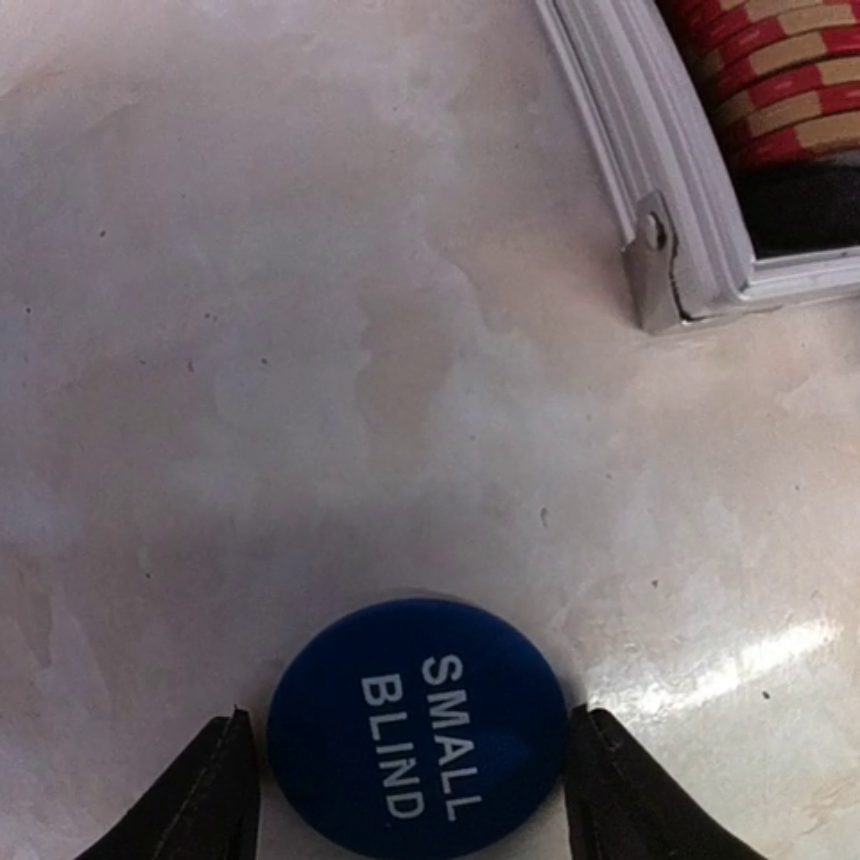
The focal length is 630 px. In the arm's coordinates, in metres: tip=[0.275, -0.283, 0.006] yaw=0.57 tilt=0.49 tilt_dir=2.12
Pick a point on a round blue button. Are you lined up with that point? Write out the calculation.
Round blue button: pixel (418, 721)
Where the gripper would land: (409, 744)
Offset right in the image ≈ 0.002 m
Offset up in the image ≈ 0.006 m
Image right, in the arm's axes = (cos(yaw), sin(yaw)) = (cos(0.57), sin(0.57)) = (0.842, 0.540)
Image up, in the arm's axes = (-sin(yaw), cos(yaw)) = (-0.540, 0.842)
Move = offset right × image right + offset up × image up = 0.002 × (0.842, 0.540) + 0.006 × (-0.540, 0.842) = (-0.002, 0.006) m
Target = tip + move = (0.275, -0.283) + (-0.002, 0.006) = (0.273, -0.277) m
Distance to move = √((-0.002)² + 0.006²) = 0.006 m
Lined up (within 0.02 m)? 0.006 < 0.02, so yes
